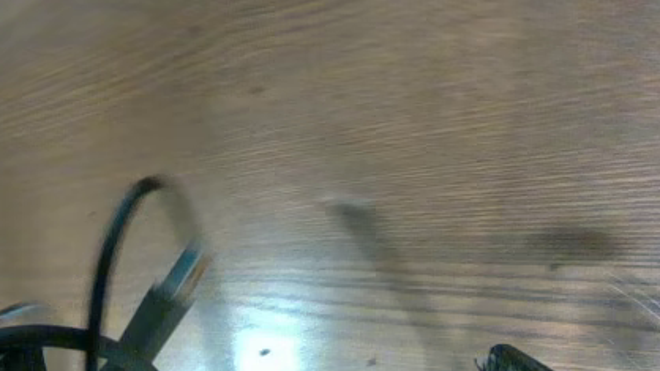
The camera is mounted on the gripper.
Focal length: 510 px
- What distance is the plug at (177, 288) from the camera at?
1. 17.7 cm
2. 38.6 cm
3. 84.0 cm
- 2
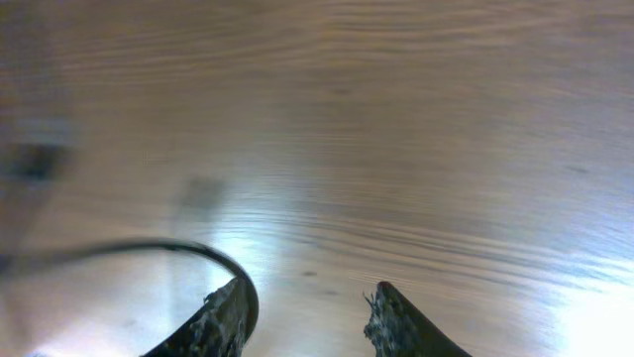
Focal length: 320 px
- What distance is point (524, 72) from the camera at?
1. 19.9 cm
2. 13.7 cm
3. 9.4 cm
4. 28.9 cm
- 1
